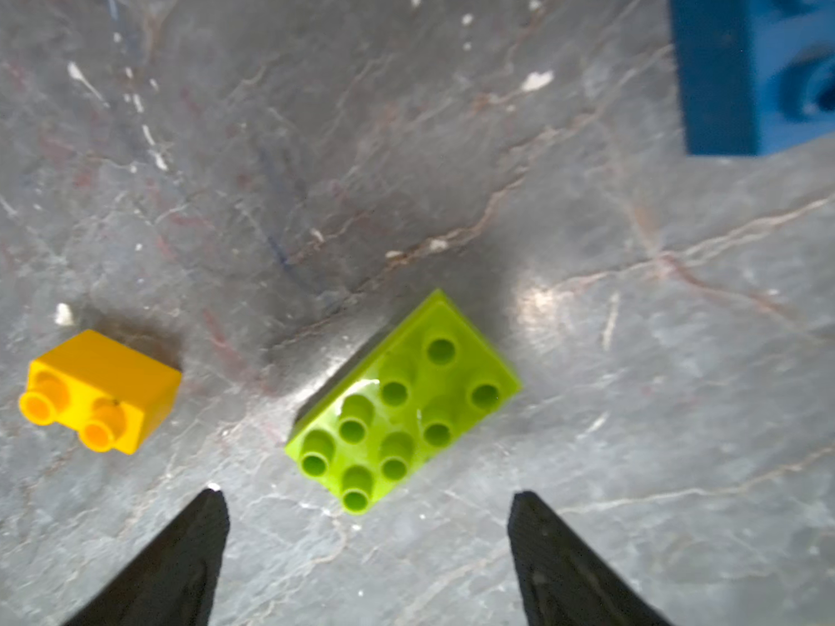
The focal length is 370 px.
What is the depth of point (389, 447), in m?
0.103
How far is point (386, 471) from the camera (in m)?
0.105
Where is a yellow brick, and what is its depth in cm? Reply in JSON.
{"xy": [98, 388], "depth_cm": 9.9}
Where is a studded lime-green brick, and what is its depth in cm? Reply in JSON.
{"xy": [435, 379], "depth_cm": 9.7}
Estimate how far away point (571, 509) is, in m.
0.120
